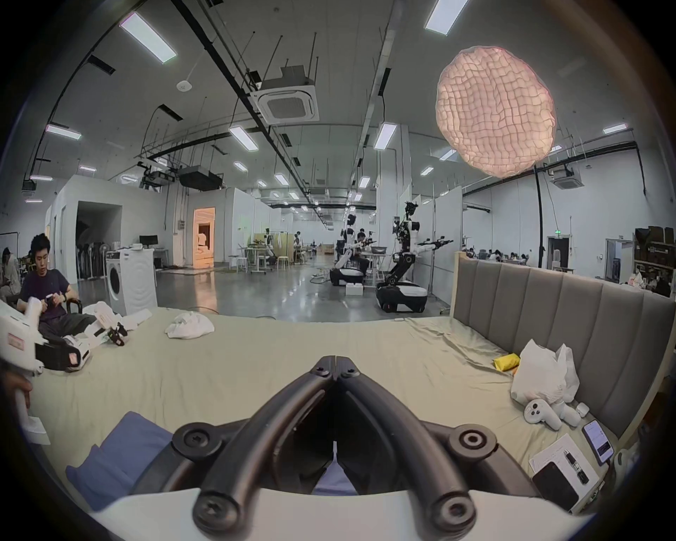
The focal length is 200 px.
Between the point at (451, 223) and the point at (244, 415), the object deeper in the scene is the point at (451, 223).
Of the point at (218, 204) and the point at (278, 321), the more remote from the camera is the point at (218, 204).
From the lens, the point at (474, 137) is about 0.9 m away.
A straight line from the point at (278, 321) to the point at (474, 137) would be 1.6 m long.
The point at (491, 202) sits 6.3 m from the camera.
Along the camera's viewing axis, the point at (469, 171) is 6.1 m out.
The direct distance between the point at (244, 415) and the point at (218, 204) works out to 7.5 m.
